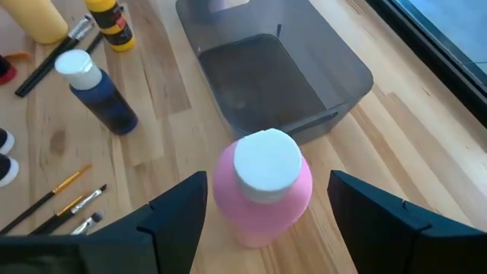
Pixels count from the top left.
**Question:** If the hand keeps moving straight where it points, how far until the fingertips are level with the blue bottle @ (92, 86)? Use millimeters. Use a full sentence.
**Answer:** The forward distance from the fingertips along the tool axis to the blue bottle @ (92, 86) is 119 mm.

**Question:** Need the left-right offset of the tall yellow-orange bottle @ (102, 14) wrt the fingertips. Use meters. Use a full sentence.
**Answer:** Measured sideways from the fingers, the position of the tall yellow-orange bottle @ (102, 14) is 0.184 m left.

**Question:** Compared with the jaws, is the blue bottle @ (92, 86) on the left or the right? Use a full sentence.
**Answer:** To center on the blue bottle @ (92, 86), the arm must translate left.

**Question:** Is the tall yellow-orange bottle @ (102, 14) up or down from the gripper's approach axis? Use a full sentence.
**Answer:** To aim directly at the tall yellow-orange bottle @ (102, 14), the end effector must shift, in its own frame, up.

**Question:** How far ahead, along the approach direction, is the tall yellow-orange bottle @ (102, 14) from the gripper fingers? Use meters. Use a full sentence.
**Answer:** The remaining forward travel before the fingers are even with the tall yellow-orange bottle @ (102, 14) is 0.223 m.

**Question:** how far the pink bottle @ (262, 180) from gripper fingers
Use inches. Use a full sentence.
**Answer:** Measured from the fingertips, the pink bottle @ (262, 180) is 0.8 in away.

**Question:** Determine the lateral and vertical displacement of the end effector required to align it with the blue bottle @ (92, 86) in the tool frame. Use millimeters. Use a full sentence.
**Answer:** To line the gripper up with the blue bottle @ (92, 86) in its own frame, it should move 147 mm left and 22 mm up.

